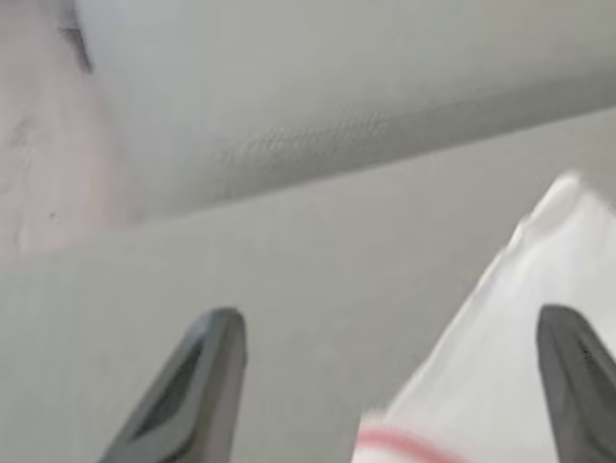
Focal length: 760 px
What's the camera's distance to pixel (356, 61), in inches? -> 24.4in
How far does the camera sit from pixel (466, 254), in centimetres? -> 31.2cm
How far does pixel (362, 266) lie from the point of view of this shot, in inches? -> 12.5in
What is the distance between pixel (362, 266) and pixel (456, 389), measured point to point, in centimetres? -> 13.1cm
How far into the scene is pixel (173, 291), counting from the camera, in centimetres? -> 31.9cm
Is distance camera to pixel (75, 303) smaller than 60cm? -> Yes
